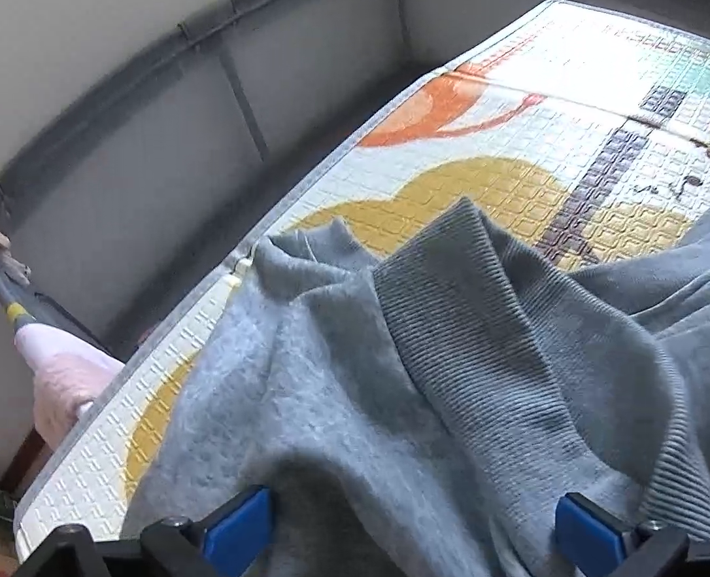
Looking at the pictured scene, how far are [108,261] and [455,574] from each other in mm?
1296

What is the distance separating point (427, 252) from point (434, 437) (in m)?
0.068

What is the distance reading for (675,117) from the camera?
0.361 metres

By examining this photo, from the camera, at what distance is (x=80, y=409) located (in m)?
0.343

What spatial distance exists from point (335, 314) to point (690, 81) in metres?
0.479

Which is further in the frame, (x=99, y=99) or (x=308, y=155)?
(x=308, y=155)

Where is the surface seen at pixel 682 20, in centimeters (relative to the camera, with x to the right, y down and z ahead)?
(87.3, -82.2, 101.3)

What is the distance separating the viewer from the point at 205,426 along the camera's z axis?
182 millimetres

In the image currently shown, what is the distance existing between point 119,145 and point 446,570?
1.248 metres

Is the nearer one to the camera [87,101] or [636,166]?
[636,166]

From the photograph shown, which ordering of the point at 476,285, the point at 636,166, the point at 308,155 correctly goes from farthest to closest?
the point at 308,155 > the point at 636,166 > the point at 476,285

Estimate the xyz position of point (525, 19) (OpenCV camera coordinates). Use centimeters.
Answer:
(20.0, -35.4, 53.3)

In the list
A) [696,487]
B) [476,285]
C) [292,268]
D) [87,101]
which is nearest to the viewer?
[696,487]

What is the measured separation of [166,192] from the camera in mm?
1280

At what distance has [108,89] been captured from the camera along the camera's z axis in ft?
3.333

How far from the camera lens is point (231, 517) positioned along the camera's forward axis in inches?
4.49

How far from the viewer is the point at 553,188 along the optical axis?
12.76 inches

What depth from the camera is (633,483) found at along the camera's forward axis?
143 mm

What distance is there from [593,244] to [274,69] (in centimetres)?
133.5

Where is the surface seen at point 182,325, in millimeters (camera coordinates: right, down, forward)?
(-117, 22, 319)

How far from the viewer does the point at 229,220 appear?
1.505m

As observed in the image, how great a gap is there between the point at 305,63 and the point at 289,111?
0.167 meters

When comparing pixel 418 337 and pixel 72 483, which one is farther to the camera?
pixel 72 483
